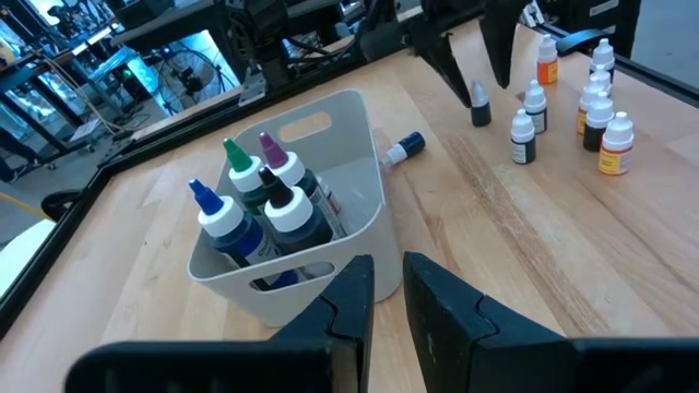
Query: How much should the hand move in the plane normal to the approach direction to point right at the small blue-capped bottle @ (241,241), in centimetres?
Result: left by 8.4 centimetres, then down by 5.2 centimetres
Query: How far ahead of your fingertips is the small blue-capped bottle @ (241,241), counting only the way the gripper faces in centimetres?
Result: approximately 11.6 centimetres
